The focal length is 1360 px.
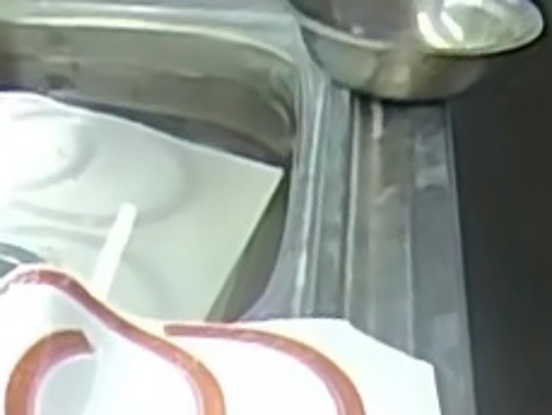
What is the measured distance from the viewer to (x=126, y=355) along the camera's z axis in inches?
22.44

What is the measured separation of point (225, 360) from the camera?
590 mm

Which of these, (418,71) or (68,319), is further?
(418,71)

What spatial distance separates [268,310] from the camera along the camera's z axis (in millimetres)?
674

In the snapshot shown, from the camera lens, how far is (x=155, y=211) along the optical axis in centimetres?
79.8

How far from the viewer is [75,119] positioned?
920mm

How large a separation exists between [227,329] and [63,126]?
34.0 centimetres

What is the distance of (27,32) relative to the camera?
1.038 metres

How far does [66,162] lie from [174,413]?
0.328 meters

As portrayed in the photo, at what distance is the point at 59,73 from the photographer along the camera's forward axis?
1035 mm

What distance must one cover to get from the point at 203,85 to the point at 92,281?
0.228m

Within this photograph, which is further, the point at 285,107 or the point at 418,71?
the point at 285,107

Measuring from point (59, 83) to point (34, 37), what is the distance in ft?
0.129

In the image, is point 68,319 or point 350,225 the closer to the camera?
point 68,319

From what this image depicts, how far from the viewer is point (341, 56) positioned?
2.750 feet

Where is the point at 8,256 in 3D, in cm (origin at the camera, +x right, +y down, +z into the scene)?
(-11.8, 2.2, 61.6)

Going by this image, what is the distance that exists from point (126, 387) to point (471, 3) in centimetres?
45.0

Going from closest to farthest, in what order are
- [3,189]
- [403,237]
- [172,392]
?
[172,392] < [403,237] < [3,189]

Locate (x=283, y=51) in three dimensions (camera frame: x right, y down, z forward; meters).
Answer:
(0.006, -0.111, 0.973)

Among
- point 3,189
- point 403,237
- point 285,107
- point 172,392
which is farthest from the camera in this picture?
point 285,107

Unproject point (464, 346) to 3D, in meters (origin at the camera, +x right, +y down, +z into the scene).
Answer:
(0.083, 0.062, 0.596)

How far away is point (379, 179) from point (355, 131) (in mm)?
54

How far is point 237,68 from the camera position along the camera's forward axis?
0.997 meters
